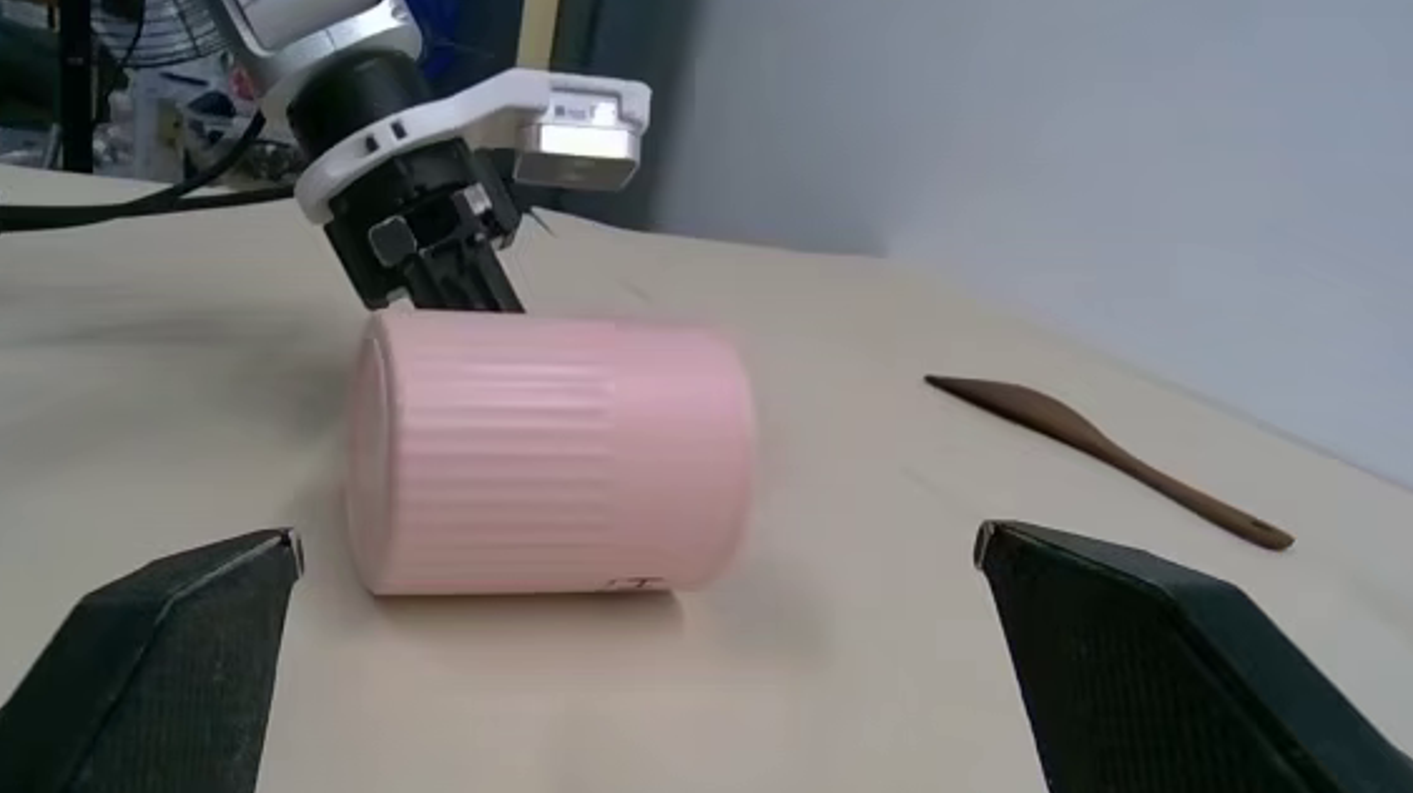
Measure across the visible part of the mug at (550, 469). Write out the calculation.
Actual size ≈ 7.2 cm
Edge pixels: (550, 319), (550, 593)
Size in the image = 593 - 319 = 274 px
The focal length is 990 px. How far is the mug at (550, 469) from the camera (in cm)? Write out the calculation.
Depth = focal length × actual size / size in the image = 990 × 7.2 / 274 = 26.0 cm
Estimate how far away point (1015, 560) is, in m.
0.097
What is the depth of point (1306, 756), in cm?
6.0
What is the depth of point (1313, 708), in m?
0.063
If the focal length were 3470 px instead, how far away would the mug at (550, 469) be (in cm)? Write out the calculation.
Depth = focal length × actual size / size in the image = 3470 × 7.2 / 274 = 91.2 cm
